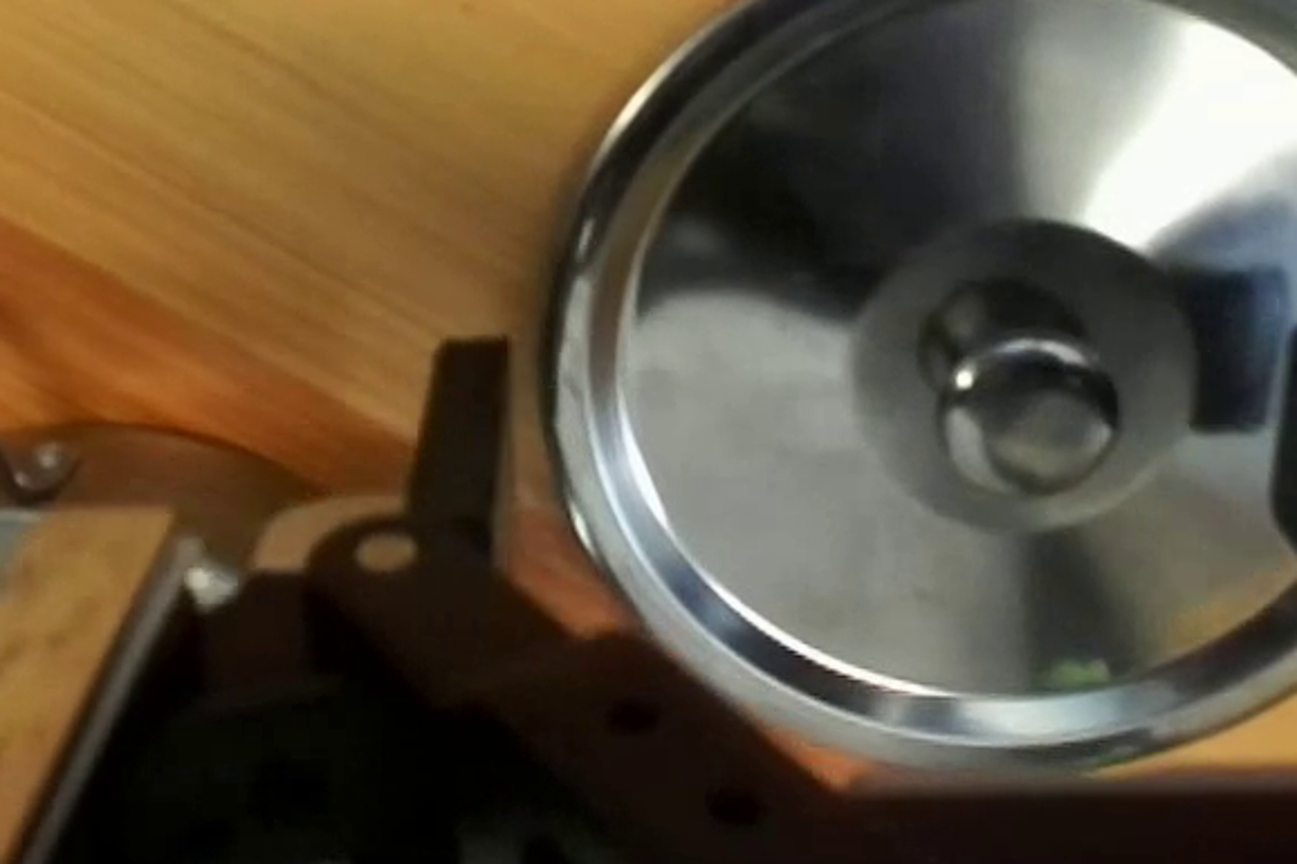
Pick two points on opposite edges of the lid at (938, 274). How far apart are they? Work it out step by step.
Real size ~ 7.7 cm
Edges: (649, 84), (1266, 490)
Apparent size = sqrt((1266 - 649)**2 + (490 - 84)**2) = 739 px
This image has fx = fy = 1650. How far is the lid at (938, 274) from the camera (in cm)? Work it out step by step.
Distance from the camera = focal length * real size / apparent size = 1650 * 7.7 / 739 = 17.2 cm
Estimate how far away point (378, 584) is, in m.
0.113
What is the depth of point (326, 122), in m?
0.164
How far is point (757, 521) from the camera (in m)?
0.176
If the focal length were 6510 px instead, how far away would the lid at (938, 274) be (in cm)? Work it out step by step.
Distance from the camera = focal length * real size / apparent size = 6510 * 7.7 / 739 = 67.8 cm
